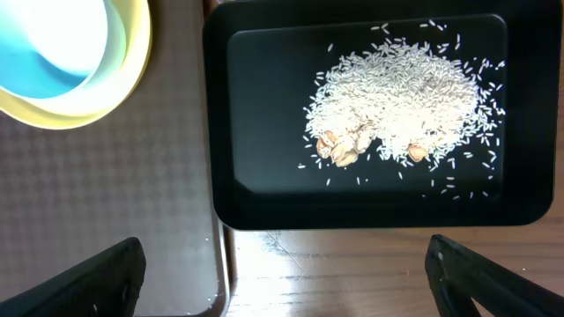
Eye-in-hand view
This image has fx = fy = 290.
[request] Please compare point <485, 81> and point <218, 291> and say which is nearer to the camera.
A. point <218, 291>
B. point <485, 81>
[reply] B. point <485, 81>
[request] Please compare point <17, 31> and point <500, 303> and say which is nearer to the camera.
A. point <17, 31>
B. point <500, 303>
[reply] B. point <500, 303>
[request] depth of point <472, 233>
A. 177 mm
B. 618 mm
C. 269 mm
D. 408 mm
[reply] C. 269 mm
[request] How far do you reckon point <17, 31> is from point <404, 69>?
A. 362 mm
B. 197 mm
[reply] A. 362 mm
